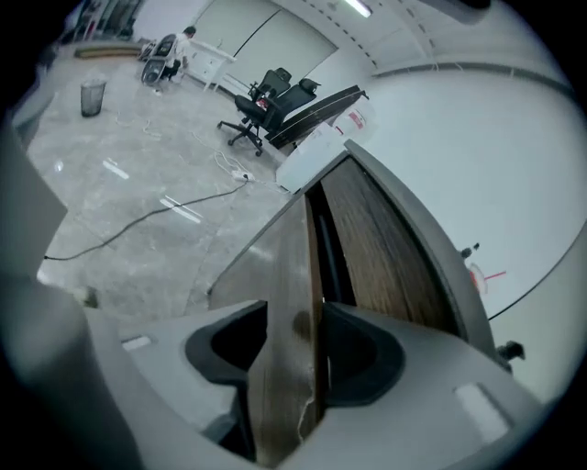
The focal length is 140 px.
- Need the closer of pixel (340,128) and the wood-grain cabinet door @ (294,274) to the camera.
= wood-grain cabinet door @ (294,274)
- Depth estimate for pixel (372,142), please. (in inches) No need to be exact. Digits only.
= 40
- i need the depth for pixel (387,161)
(in inches) No need to be exact. Digits only.
= 31
- Give the 3D distance separating pixel (387,161) and the wood-grain cabinet door @ (294,274). (in inches) No need to be exact. Digits only.
= 43
